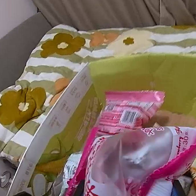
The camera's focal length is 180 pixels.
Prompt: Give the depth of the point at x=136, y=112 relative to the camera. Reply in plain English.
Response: The depth is 26.2 cm.

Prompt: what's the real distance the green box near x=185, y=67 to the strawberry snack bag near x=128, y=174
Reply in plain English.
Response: 23.4 cm

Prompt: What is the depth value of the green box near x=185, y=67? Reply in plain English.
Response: I'd estimate 26.6 cm.

